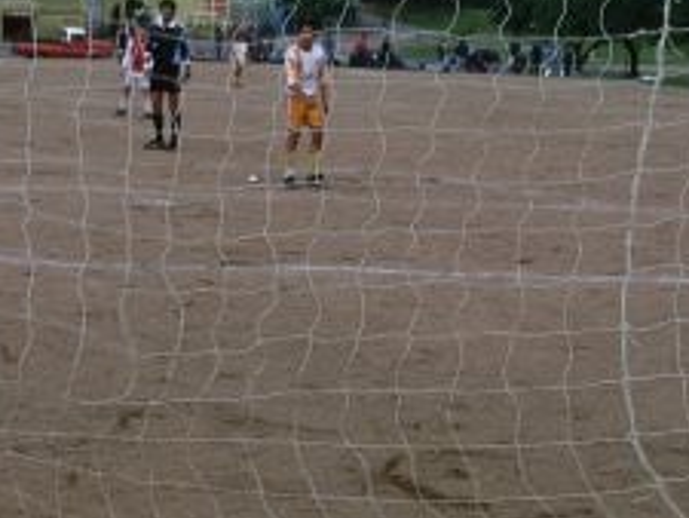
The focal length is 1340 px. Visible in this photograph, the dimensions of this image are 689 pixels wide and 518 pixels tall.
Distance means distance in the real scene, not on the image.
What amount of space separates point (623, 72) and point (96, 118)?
15817mm

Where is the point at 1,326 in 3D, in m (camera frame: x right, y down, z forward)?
(-1.88, 0.36, 7.14)

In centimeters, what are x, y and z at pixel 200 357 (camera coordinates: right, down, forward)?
(-75, 50, 686)

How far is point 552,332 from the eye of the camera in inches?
308

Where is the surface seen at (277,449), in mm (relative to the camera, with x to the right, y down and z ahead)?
(-287, 791, 5562)

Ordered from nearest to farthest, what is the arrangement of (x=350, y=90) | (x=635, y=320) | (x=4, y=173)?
(x=635, y=320) < (x=4, y=173) < (x=350, y=90)

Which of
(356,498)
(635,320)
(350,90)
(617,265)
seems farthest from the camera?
(350,90)

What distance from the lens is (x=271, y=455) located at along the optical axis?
5.48 m

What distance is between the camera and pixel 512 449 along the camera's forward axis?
5804 mm

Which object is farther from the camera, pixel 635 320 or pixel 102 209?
pixel 102 209

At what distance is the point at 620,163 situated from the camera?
714 inches

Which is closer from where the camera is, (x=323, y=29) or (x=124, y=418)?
(x=124, y=418)

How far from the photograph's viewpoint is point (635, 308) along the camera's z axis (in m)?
8.72

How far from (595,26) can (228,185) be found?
25.9 feet

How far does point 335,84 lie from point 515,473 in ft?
33.1

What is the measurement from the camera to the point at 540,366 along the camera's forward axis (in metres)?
7.12

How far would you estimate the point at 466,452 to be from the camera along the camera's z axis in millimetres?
5723

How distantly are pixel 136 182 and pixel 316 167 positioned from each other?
77.8 inches

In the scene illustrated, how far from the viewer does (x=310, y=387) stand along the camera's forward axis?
255 inches

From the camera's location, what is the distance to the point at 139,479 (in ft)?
16.6

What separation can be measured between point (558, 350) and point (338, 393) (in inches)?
62.0

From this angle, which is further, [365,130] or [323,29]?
[365,130]

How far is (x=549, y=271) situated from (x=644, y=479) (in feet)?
13.9
